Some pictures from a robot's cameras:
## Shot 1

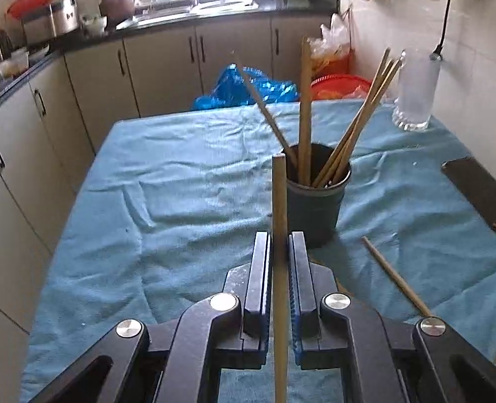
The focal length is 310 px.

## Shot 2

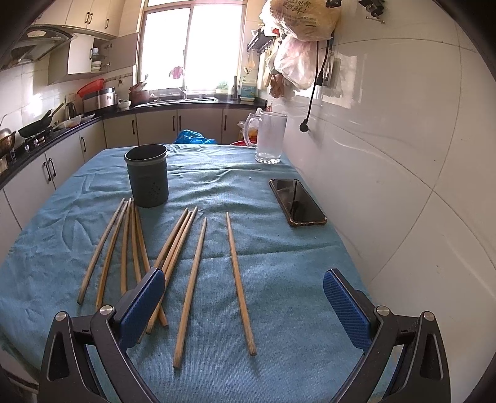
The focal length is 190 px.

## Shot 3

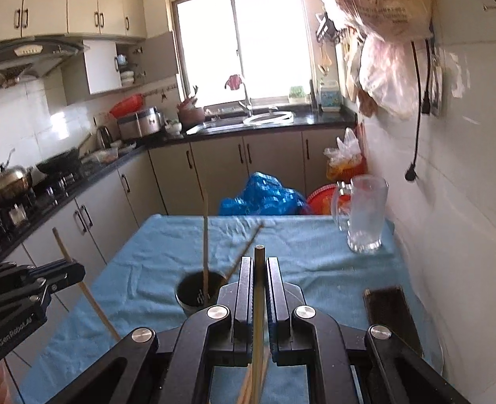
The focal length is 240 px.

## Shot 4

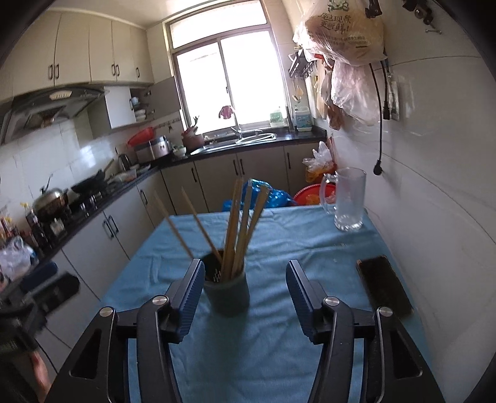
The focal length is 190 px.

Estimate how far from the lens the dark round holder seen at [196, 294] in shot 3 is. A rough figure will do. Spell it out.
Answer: fourteen inches
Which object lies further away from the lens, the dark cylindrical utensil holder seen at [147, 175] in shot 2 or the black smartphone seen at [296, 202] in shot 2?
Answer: the black smartphone
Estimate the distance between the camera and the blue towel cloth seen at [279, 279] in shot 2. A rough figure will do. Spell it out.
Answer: nine inches
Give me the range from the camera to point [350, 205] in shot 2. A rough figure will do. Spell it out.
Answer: nineteen inches
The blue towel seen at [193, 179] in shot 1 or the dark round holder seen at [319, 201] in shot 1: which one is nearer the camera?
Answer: the dark round holder
